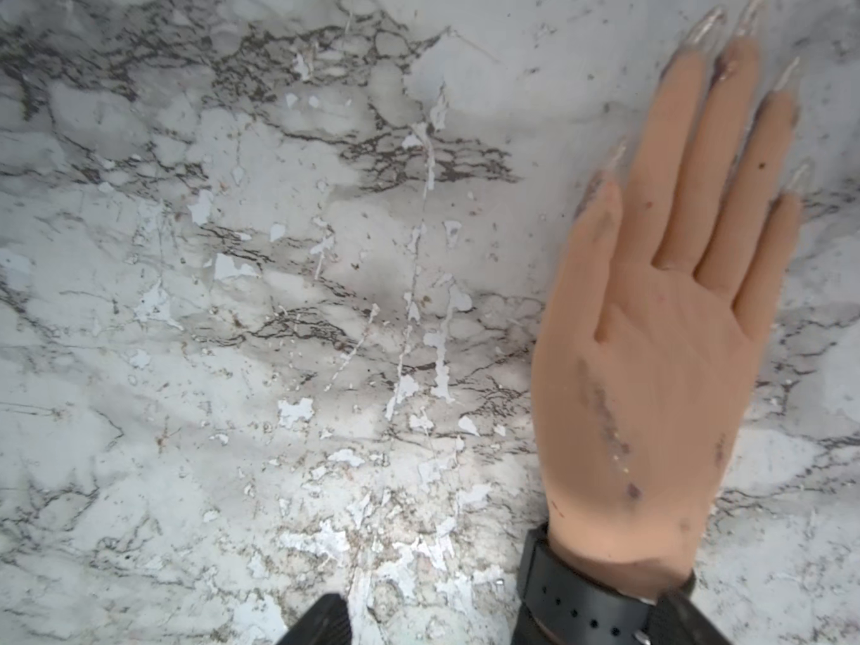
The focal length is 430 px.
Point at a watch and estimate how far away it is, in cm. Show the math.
Pixel: (597, 621)
Edges: (558, 642), (601, 585)
Span in pixels = sqrt((601 - 558)**2 + (642 - 585)**2) = 71 px
Physical span ~ 2.3 cm
Distance = focal length * physical span / span in pixels = 430 * 2.3 / 71 = 13.9 cm
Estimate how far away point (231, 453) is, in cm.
18.4
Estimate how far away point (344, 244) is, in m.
0.173
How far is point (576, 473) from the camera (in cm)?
13.3
